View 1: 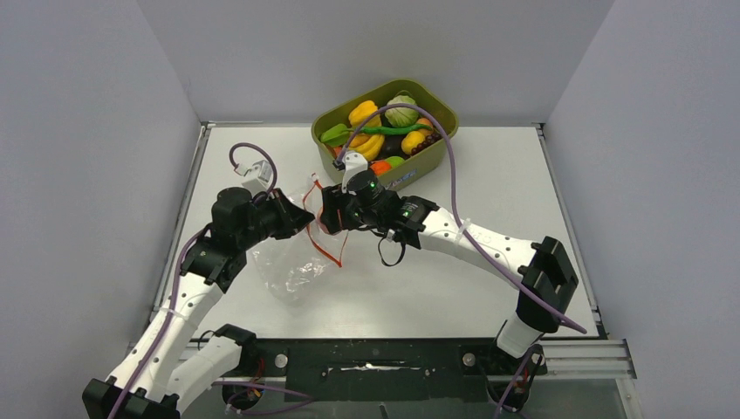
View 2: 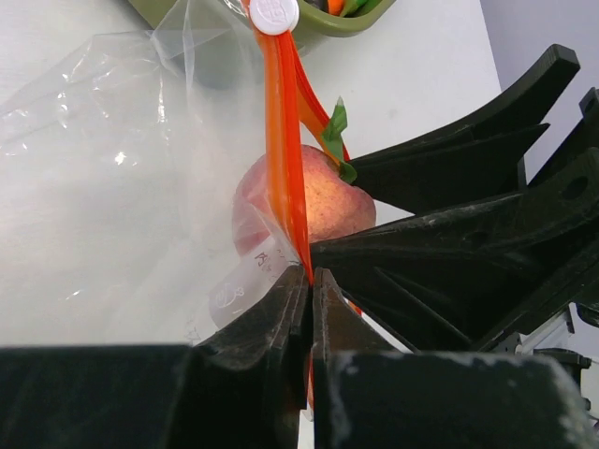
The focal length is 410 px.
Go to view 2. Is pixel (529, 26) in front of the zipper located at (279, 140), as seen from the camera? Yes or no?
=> no
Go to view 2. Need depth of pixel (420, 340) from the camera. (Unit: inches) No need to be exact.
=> 6 inches
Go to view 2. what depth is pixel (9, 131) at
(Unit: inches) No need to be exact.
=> 12 inches
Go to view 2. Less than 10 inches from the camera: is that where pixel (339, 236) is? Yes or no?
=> yes
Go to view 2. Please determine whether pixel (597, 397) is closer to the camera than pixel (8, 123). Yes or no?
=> no
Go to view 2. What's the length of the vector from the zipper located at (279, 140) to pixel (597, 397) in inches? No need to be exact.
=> 19 inches
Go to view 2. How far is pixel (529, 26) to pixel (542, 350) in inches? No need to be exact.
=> 23 inches
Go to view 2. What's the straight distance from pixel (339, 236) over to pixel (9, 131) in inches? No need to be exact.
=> 10 inches
